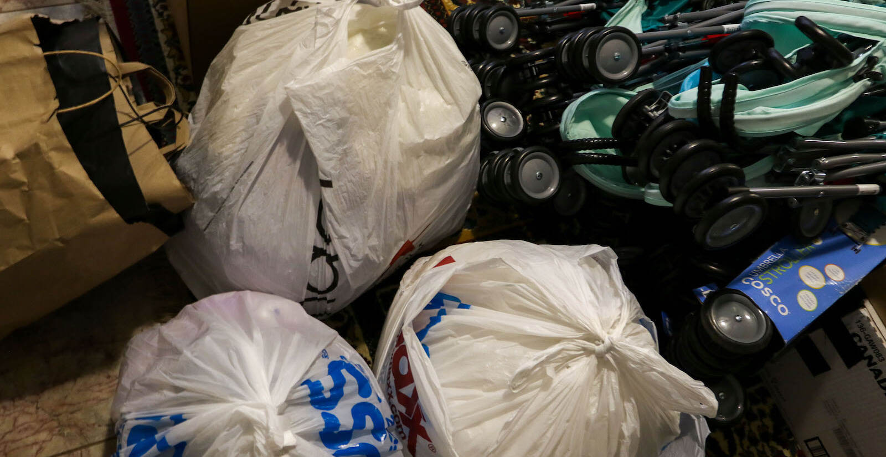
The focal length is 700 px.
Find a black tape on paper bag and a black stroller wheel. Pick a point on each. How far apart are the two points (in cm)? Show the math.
Black tape on paper bag: pixel (97, 121), depth ≈ 87.4 cm
Black stroller wheel: pixel (731, 220), depth ≈ 96.9 cm
Difference across the image ≈ 83.7 cm
Depth difference = 96.9 - 87.4 = 9.5 cm
Total distance = √(difference across the image² + depth difference²) = √(83.7² + 9.5²) = 84.2 cm
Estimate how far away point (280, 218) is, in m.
0.926
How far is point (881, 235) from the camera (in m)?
1.084
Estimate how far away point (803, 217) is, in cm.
107.3
